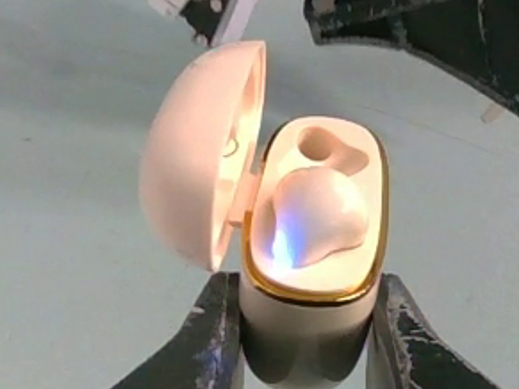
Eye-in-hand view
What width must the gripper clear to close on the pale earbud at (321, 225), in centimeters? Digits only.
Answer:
1.4
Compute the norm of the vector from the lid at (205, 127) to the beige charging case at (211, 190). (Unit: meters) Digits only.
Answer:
0.010
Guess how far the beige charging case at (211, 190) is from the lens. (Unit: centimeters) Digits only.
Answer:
11.6
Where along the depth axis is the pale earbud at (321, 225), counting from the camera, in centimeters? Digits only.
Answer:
11.2
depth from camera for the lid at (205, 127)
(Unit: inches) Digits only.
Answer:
4.7
